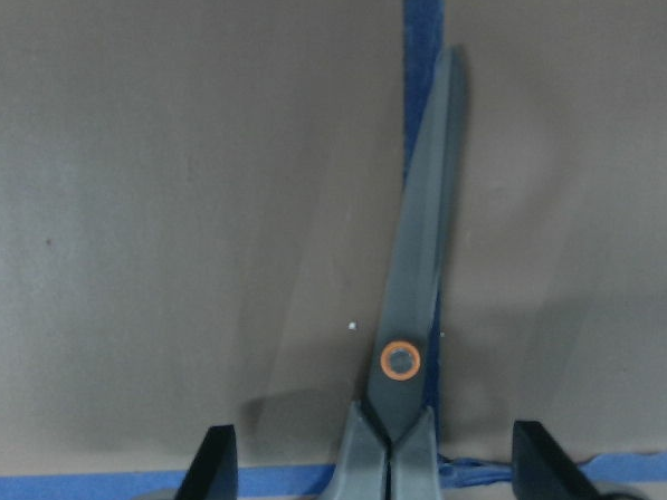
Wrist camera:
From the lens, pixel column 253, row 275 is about 14 centimetres away.
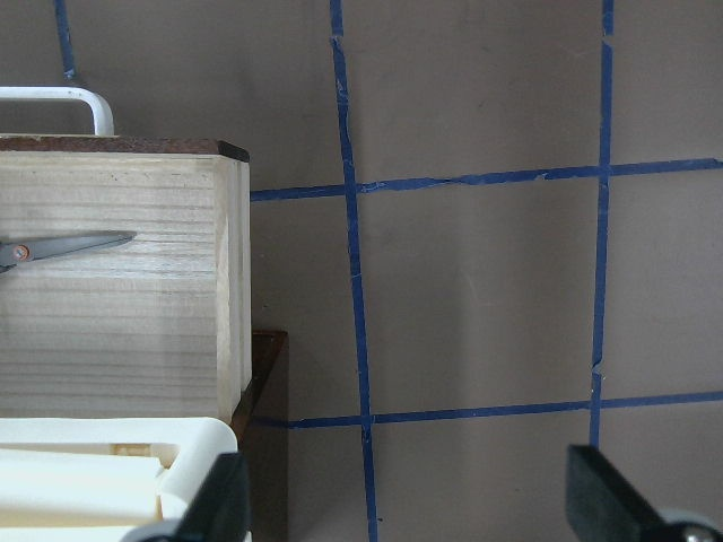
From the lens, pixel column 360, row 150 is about 48 centimetres away.
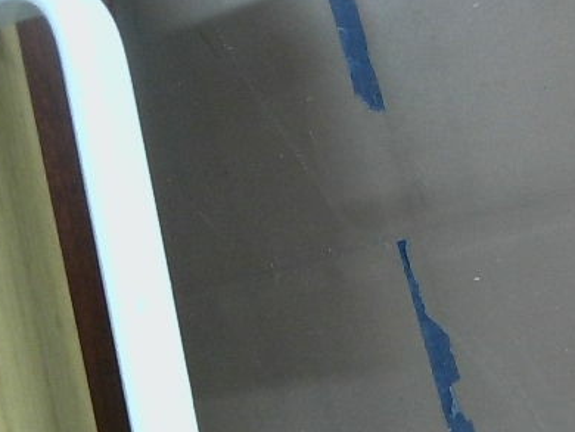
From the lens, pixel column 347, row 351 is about 28 centimetres away.
